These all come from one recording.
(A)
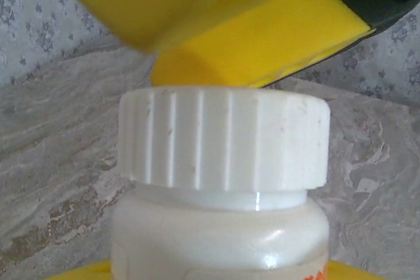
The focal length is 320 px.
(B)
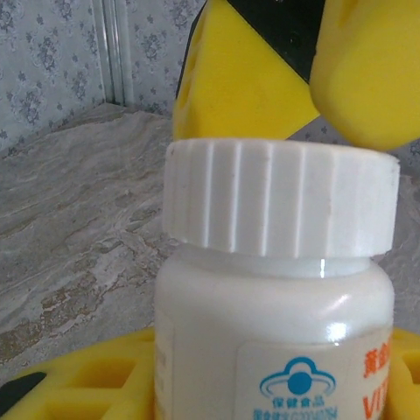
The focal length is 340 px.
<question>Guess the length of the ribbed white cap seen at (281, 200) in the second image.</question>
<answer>4 centimetres.</answer>
